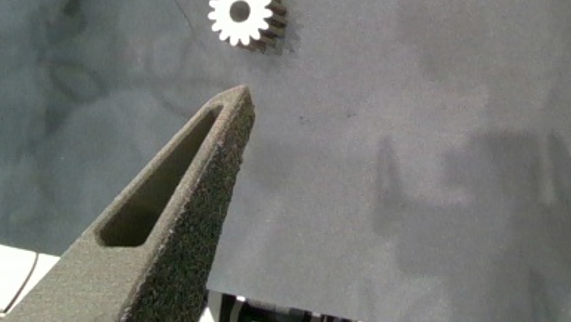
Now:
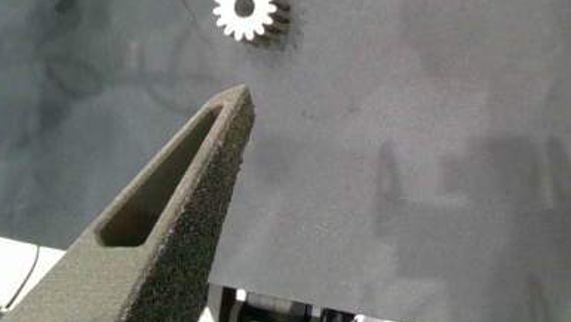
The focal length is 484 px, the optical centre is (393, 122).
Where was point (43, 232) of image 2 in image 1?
[41, 238]
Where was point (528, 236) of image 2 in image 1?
[528, 242]
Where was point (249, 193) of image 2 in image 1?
[247, 199]
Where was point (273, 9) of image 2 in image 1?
[269, 14]
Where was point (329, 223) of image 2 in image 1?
[328, 229]
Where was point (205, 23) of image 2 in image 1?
[200, 27]
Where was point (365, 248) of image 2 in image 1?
[364, 254]
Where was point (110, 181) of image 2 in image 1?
[106, 188]
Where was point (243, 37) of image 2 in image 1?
[239, 43]
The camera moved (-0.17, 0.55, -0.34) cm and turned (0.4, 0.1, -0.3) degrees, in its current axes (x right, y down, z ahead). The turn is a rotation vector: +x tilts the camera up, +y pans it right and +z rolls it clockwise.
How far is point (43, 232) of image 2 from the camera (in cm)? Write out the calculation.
Match in image 1: (41, 238)
Lens distortion: small
Corrected for the turn = (41, 238) rotated by (-0.4, -0.1, 0.3) degrees = (38, 240)
Shift in y = 240 - 232 = 8 px, too small to triangulate
Depth by eye ~ 35.0 cm
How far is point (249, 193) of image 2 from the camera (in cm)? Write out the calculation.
Match in image 1: (247, 199)
Lens distortion: small
Corrected for the turn = (247, 199) rotated by (-0.4, -0.1, 0.3) degrees = (246, 202)
Shift in y = 202 - 193 = 9 px, too small to triangulate
Depth by eye ~ 32.2 cm
